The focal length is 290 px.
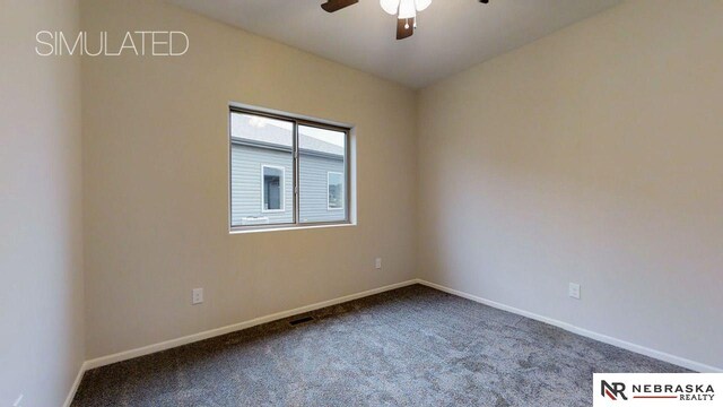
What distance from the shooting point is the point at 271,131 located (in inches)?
113

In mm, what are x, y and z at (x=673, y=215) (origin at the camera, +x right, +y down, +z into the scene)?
(2157, 82, 2016)

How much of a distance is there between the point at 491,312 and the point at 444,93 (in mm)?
2518

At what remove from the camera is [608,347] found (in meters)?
2.22

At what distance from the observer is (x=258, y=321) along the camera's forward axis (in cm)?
261

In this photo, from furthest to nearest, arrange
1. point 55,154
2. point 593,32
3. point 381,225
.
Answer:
1. point 381,225
2. point 593,32
3. point 55,154

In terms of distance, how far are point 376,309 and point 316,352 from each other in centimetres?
96

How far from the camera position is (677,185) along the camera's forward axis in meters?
2.00

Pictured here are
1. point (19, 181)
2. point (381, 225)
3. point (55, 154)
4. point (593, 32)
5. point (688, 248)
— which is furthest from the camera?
point (381, 225)

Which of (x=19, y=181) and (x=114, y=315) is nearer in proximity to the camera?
(x=19, y=181)

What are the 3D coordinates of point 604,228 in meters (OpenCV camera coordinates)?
(1.93, 0.20, 2.32)

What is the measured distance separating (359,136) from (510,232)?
1896 millimetres

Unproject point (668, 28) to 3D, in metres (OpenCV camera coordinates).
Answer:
(2.13, -1.21, 2.03)

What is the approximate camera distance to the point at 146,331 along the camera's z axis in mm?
2111

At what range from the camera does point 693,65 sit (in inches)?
76.0

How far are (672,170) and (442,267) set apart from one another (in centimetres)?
220

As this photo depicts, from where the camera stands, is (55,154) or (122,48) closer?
(55,154)

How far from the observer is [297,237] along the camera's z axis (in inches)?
113

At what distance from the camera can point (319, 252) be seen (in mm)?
3025

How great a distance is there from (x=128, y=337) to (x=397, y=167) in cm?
301

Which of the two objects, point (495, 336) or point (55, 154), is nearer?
point (55, 154)

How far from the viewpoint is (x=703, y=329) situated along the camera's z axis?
6.26 feet

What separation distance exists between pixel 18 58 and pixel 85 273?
1366 mm
